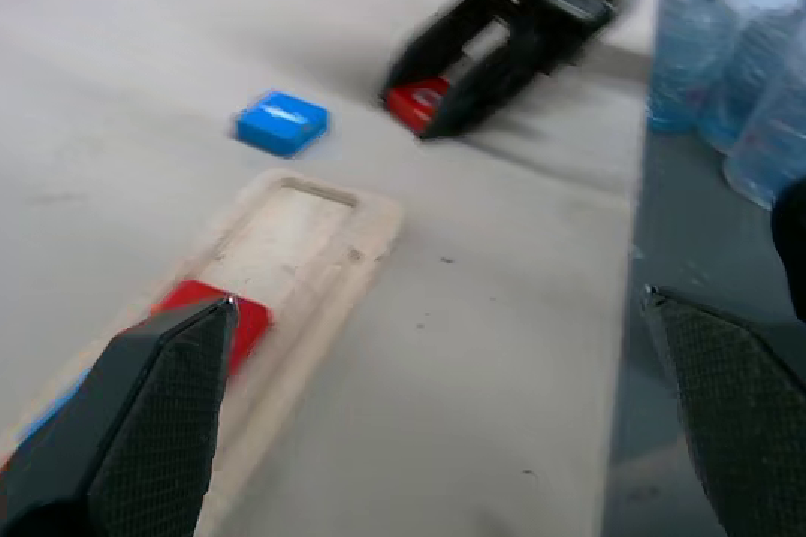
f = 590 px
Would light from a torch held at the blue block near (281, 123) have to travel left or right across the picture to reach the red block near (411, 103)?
Right
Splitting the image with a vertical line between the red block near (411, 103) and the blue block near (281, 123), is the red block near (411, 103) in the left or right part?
Right
